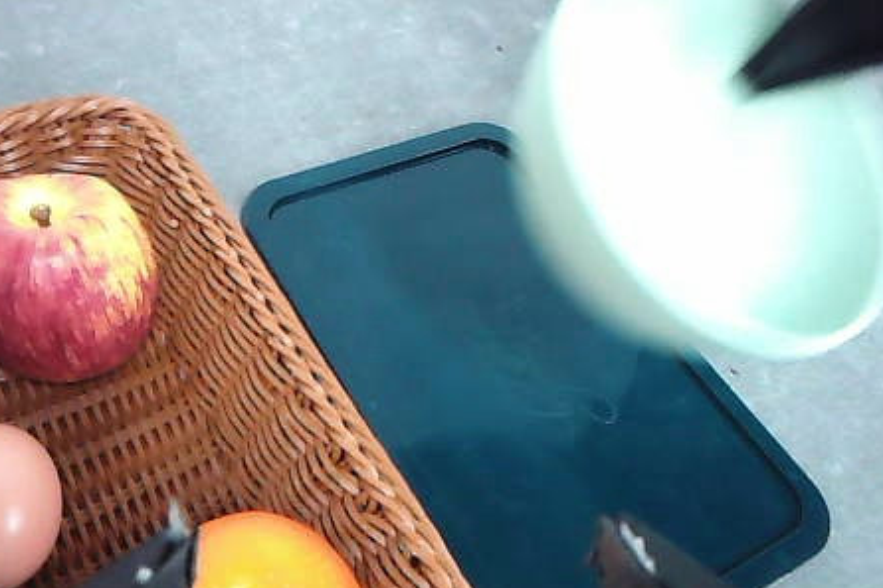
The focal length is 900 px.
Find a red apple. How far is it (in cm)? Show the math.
Location: (48, 252)
Edge pixels: (51, 175), (51, 381)
Size in the image = 381 - 175 = 206 px
True size ≈ 7.5 cm
Distance = focal length × true size / size in the image = 900 × 7.5 / 206 = 32.8 cm
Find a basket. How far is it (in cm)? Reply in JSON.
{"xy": [228, 418], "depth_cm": 34.9}
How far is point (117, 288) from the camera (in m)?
0.32
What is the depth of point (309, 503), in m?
0.32
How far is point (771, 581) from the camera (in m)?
0.37
